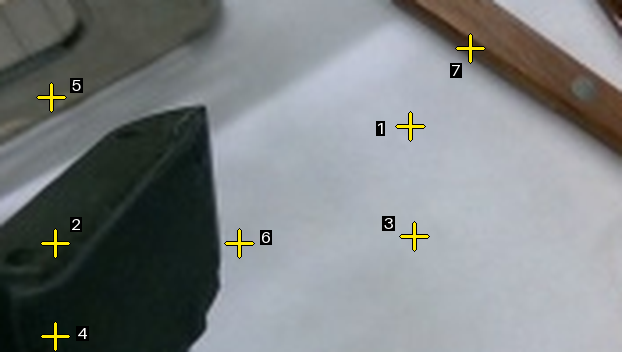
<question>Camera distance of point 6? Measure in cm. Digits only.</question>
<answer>20.1</answer>
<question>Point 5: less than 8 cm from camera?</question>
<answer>No</answer>
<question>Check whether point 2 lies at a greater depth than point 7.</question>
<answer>No</answer>
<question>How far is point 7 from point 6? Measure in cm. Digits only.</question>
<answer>7.9</answer>
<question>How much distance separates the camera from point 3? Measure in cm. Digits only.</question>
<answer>20.0</answer>
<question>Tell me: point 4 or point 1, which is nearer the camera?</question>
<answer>point 4</answer>
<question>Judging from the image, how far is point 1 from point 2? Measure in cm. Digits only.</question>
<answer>14.5</answer>
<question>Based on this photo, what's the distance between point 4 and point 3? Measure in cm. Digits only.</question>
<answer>13.9</answer>
